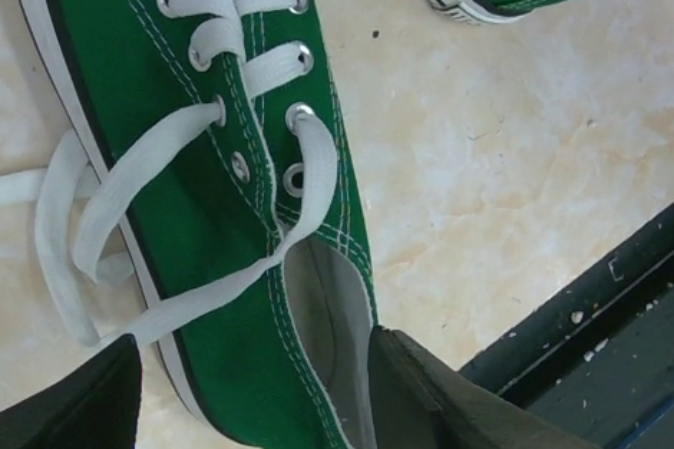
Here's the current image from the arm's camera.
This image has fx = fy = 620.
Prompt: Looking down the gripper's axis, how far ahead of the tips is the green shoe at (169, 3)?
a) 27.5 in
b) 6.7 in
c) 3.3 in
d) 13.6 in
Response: c)

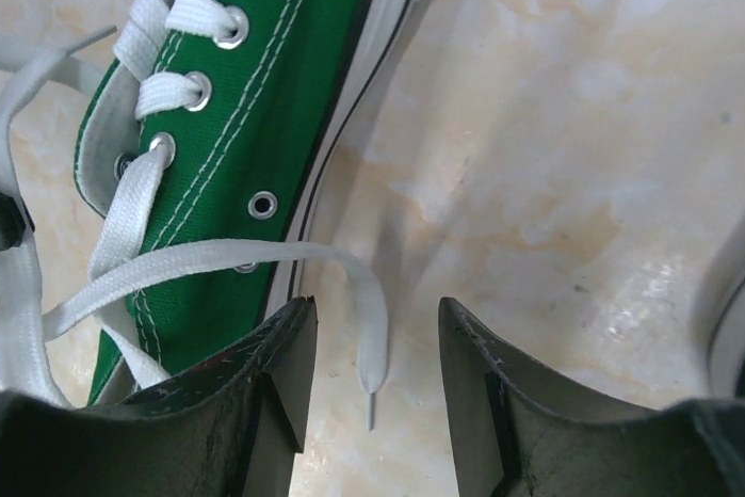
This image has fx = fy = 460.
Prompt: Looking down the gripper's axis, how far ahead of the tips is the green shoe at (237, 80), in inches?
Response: 0.9 in

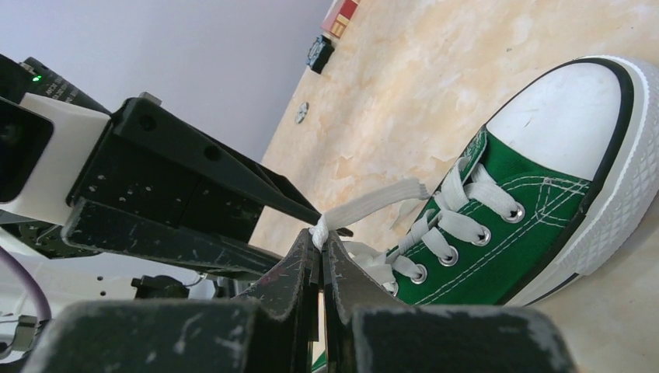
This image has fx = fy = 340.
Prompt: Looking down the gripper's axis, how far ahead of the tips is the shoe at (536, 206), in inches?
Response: 0.2 in

